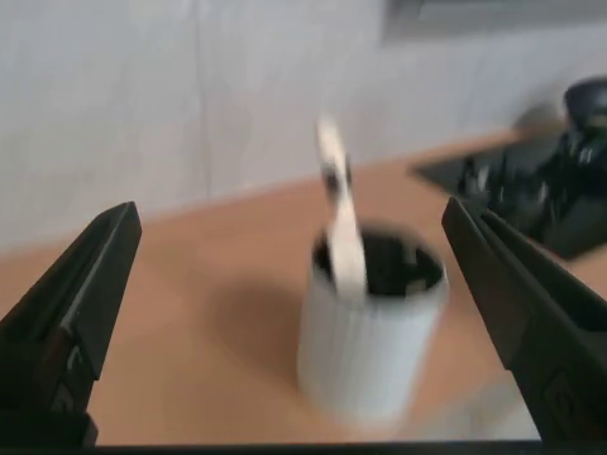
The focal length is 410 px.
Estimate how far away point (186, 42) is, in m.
0.719
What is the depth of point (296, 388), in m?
0.528
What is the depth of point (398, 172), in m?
1.027
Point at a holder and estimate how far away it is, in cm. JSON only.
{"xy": [372, 335], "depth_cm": 41.9}
